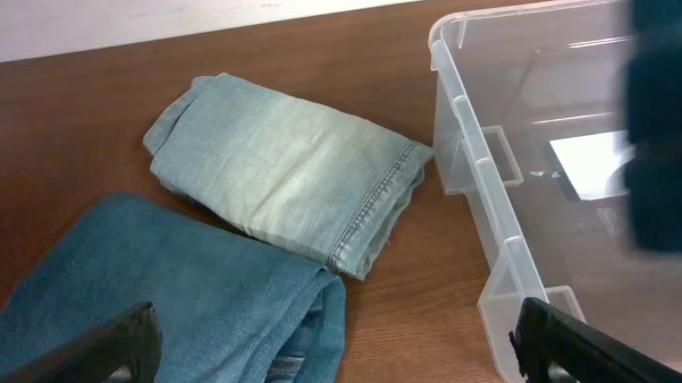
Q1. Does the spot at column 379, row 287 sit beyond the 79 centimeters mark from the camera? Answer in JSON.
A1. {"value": false}

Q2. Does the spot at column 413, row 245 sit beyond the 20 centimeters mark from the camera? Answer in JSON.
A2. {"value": true}

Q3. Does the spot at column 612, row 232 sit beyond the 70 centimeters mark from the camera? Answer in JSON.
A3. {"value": false}

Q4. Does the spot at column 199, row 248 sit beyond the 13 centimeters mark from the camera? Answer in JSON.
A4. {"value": true}

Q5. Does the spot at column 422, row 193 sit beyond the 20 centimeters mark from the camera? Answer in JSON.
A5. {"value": true}

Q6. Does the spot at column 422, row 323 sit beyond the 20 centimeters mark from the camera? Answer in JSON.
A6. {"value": true}

